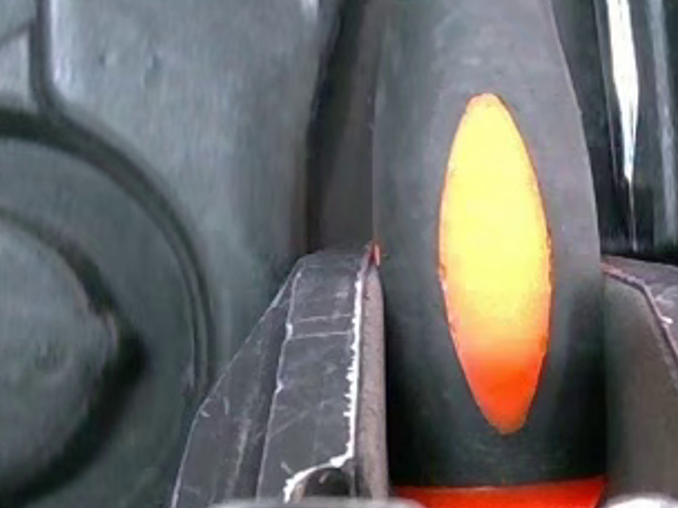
* **farther from camera (the point at (335,10) vs the point at (306,337)):** point at (335,10)
* **camera depth of the point at (400,154) (centimetres):** 9
* **camera depth of the point at (241,74) (centimetres):** 10
